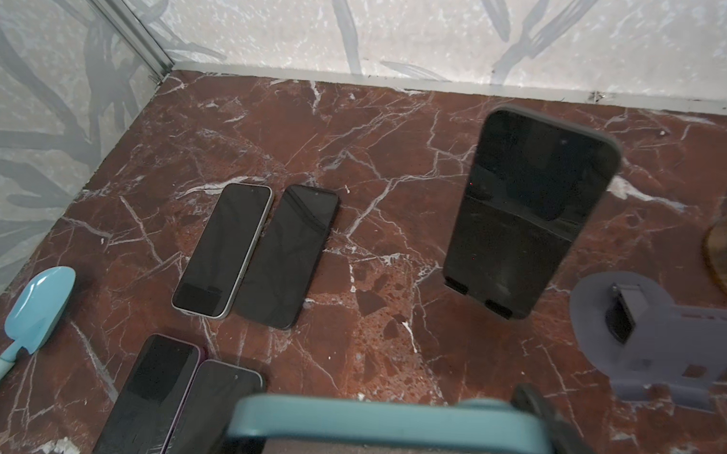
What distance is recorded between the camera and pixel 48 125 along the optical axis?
50.9cm

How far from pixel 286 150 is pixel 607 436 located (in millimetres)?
415

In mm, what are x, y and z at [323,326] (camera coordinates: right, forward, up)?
(-37, 318, -89)

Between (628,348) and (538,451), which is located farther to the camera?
(628,348)

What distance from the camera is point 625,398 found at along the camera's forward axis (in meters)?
0.238

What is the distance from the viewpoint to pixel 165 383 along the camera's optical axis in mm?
324

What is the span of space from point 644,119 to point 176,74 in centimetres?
67.9

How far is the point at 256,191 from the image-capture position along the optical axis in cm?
39.7

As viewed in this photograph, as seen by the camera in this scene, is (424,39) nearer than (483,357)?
No

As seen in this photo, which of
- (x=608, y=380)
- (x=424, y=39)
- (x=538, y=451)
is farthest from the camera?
(x=424, y=39)

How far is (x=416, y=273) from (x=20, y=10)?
620 millimetres

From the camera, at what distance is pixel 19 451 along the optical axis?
13.47 inches

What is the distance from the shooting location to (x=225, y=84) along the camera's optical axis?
52.3 cm

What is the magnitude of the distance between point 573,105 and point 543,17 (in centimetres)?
9.7

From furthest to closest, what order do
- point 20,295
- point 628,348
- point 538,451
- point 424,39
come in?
point 20,295, point 424,39, point 628,348, point 538,451

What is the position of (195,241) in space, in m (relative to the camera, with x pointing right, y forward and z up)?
(-0.199, 0.401, -0.015)

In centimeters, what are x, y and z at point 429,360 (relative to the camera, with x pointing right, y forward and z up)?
(5.8, 28.3, -10.8)

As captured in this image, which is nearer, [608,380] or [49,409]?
[608,380]

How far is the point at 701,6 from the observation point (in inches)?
10.84

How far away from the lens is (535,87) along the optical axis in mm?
397

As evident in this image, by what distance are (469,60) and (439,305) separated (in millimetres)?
296

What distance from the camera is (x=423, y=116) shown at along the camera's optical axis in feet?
1.309

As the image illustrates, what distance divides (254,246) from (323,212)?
0.279 ft
